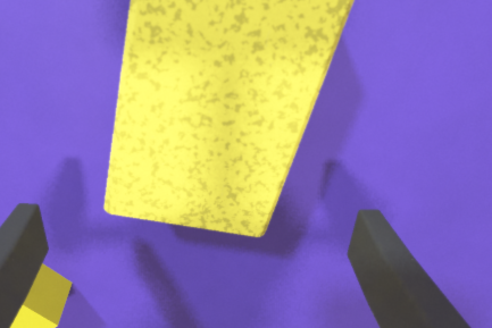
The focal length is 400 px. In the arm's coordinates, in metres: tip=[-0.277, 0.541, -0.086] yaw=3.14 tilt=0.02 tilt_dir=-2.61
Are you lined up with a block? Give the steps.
Block: pixel (40, 308)
Where the gripper would land: (197, 217)
Error right in the image: about -0.070 m
Error up in the image: about -0.067 m
Image right, in the arm's axes = (cos(yaw), sin(yaw)) = (cos(3.14), sin(3.14)) = (-1.000, 0.002)
Image up, in the arm's axes = (-sin(yaw), cos(yaw)) = (-0.002, -1.000)
Move = error right * image right + error up * image up = -0.070 * (-1.000, 0.002) + (-0.067) * (-0.002, -1.000) = (0.070, 0.067) m
Goal = tip + move = (-0.277, 0.541) + (0.070, 0.067) = (-0.207, 0.608) m
Distance to move = sqrt(0.070^2 + 0.067^2) = 0.097 m
Lined up (within 0.02 m)? 0.097 >= 0.02, so no
